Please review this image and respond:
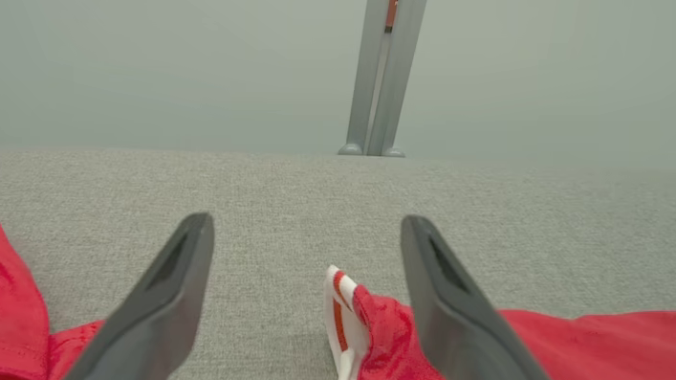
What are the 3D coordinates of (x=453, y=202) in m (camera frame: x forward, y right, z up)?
(0.380, 0.091, -0.010)

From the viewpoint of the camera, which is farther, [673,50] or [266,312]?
[673,50]

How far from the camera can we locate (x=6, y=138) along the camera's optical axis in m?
0.661

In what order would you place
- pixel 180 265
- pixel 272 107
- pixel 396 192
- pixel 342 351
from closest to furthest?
pixel 180 265 < pixel 342 351 < pixel 396 192 < pixel 272 107

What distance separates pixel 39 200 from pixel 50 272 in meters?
0.089

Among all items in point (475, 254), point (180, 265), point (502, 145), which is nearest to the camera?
point (180, 265)

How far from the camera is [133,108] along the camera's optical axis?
0.681m

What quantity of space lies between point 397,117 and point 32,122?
56.0 cm

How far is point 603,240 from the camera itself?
355mm

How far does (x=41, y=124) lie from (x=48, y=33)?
139mm

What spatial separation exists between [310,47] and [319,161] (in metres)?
0.325

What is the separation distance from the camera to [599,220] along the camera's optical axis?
0.382m

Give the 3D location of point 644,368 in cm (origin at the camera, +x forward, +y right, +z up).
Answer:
(23.1, 14.6, -8.5)

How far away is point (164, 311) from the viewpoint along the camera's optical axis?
0.076m

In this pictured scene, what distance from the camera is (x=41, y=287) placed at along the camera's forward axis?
23.7 centimetres

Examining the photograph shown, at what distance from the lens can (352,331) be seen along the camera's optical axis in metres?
0.200

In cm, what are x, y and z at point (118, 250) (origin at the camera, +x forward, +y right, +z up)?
(27.2, -13.3, -3.6)

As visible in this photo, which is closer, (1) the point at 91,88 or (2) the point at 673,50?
(1) the point at 91,88

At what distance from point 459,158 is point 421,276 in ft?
2.465

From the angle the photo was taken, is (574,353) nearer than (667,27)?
Yes

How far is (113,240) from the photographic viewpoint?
0.912 feet

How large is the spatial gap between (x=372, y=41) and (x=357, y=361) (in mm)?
581

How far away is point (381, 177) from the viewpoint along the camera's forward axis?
15.91 inches
